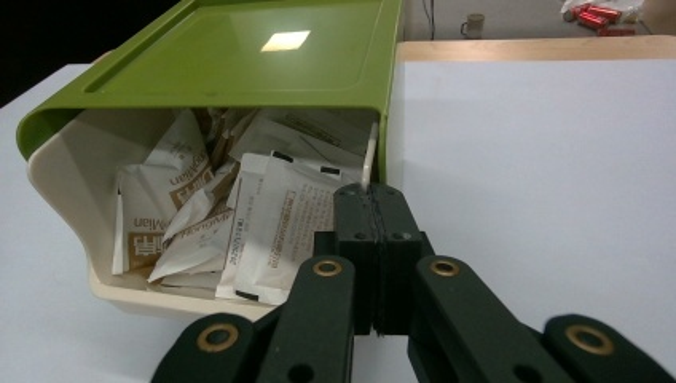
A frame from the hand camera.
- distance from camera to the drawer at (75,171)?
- About 15.1cm from the camera.
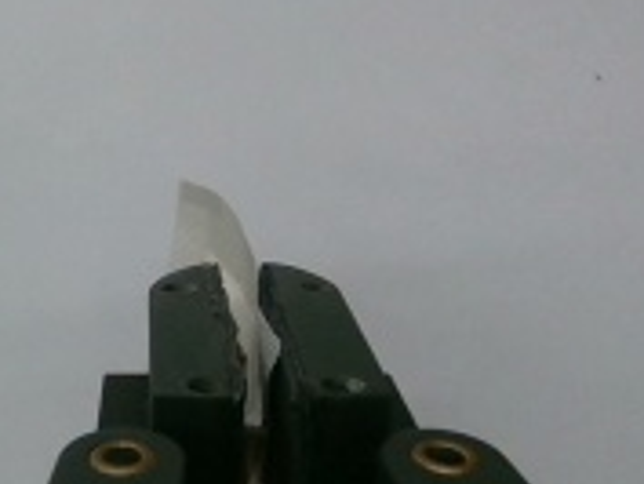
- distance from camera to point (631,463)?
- About 14.3cm from the camera.
